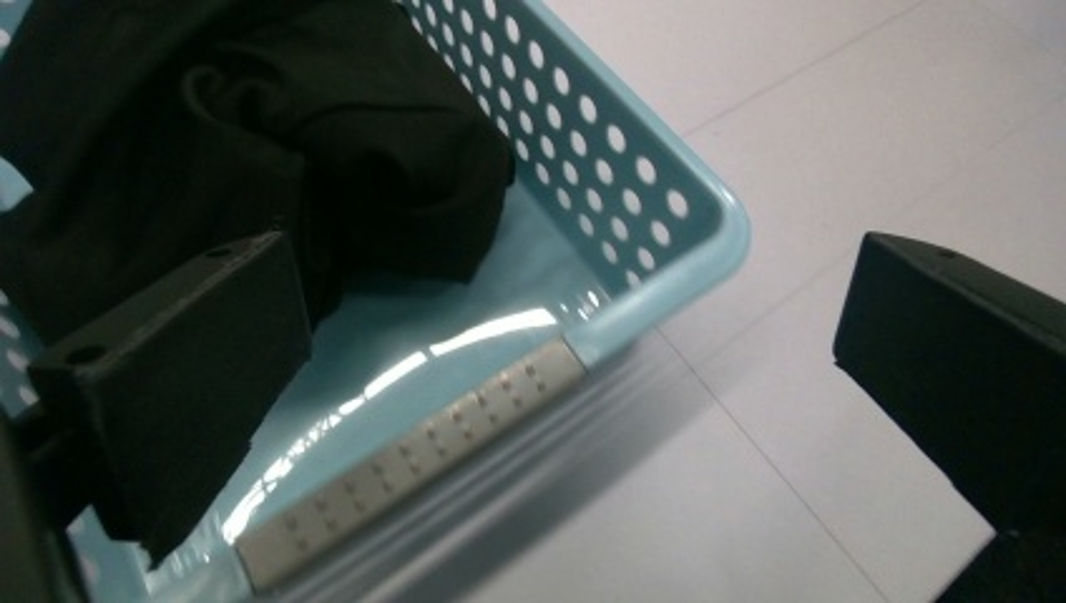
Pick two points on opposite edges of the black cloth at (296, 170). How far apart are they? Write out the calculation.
Real size ~ 15.2 cm
Edge pixels: (23, 170), (511, 170)
Size in pixels = 511 - 23 = 488 px
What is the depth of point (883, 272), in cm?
7.8
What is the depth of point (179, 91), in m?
0.15
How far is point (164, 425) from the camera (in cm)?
6.1
